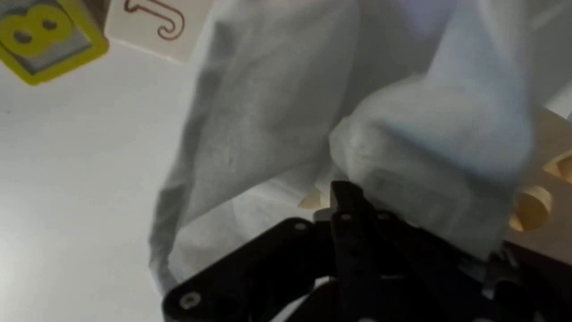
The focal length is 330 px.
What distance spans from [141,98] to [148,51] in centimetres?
5.1

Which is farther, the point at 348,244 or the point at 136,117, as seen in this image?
the point at 136,117

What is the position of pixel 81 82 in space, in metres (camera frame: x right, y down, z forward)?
(-0.093, -0.036, 0.148)

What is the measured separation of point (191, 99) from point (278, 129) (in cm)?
4.8

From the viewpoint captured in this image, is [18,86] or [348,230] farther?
[18,86]

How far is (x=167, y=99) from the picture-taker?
171mm

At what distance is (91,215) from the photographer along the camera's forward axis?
0.20 metres

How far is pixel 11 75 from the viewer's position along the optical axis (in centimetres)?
13.5

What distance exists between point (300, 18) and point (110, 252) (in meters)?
0.19

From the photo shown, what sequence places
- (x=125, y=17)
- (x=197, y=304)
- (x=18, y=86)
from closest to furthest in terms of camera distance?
(x=197, y=304), (x=125, y=17), (x=18, y=86)

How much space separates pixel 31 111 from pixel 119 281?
0.497ft

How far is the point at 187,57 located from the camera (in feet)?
0.42

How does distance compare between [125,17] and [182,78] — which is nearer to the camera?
[125,17]

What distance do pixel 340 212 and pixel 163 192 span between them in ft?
0.40

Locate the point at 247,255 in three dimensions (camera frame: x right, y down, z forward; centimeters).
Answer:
(-1.3, 2.9, 10.3)

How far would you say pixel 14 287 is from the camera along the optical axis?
0.674 ft

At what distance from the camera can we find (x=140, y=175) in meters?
0.19

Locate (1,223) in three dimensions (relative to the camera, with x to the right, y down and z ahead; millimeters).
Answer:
(-152, 32, 174)

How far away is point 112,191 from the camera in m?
0.19

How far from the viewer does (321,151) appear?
189 mm

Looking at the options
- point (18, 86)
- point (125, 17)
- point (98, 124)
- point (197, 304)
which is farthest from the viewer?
point (98, 124)

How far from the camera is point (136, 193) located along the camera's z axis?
0.20 metres
